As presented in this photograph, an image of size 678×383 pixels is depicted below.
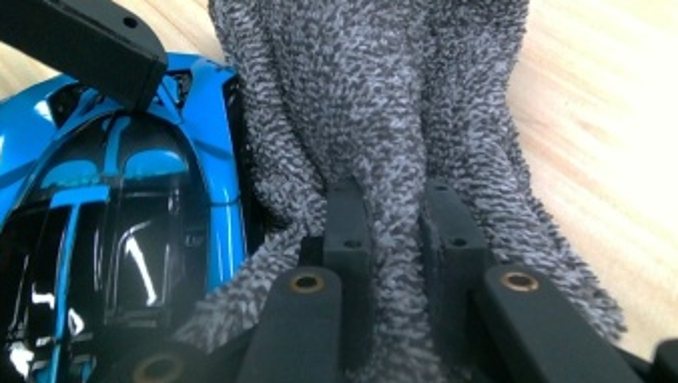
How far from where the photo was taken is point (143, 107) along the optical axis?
0.370ft

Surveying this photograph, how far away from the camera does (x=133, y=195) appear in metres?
0.093

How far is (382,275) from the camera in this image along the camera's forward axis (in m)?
0.073

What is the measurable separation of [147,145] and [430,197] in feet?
0.235

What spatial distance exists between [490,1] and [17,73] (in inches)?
6.07

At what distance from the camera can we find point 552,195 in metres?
0.127

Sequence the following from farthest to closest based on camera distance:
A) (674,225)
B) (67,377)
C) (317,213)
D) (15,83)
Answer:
(15,83) > (674,225) > (317,213) > (67,377)

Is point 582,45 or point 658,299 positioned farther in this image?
point 582,45

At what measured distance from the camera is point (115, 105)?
117 millimetres

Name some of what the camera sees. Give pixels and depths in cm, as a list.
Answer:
- grey knitted cloth [378,79]: 8.6 cm

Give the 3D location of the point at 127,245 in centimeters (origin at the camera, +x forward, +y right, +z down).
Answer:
(8.6, -4.1, 1.1)

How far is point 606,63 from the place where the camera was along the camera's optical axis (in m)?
0.150

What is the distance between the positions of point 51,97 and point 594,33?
18.0 centimetres

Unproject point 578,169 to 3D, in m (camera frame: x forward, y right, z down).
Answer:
(0.131, 0.073, -0.007)

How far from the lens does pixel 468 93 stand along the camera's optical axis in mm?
100

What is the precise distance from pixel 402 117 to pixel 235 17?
6.4 centimetres

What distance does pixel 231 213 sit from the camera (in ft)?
0.330

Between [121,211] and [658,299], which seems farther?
[658,299]
